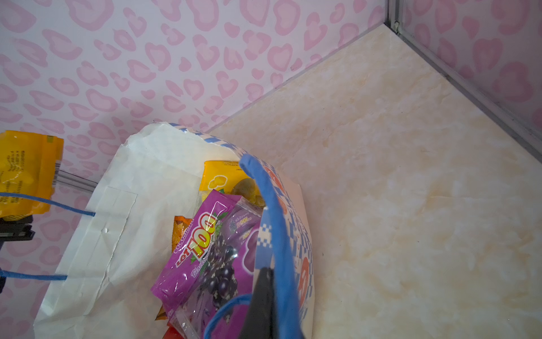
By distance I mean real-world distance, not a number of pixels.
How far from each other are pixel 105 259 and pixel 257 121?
1.418ft

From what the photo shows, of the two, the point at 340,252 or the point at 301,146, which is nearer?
the point at 340,252

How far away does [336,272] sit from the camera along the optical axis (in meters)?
0.312

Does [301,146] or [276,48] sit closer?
[301,146]

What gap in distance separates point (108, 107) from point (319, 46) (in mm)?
643

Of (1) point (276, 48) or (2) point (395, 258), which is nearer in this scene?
(2) point (395, 258)

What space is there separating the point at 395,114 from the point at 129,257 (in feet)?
1.699

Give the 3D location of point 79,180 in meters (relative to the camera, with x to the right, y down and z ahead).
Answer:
(-0.765, 0.037, 0.760)

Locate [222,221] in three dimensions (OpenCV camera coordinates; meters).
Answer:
(-0.053, 0.054, 0.215)

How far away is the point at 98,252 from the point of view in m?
0.261

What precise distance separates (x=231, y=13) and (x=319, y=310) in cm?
59.6

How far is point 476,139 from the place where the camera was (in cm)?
29.6

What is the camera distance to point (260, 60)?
1.762 ft

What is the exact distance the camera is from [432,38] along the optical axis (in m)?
0.431

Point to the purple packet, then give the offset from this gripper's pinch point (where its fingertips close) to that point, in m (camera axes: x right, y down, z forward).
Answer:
[205, 258], offset (-0.071, 0.042, 0.119)

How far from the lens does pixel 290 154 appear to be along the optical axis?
1.487 ft

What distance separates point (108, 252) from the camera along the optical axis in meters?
0.268

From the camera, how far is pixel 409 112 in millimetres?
361
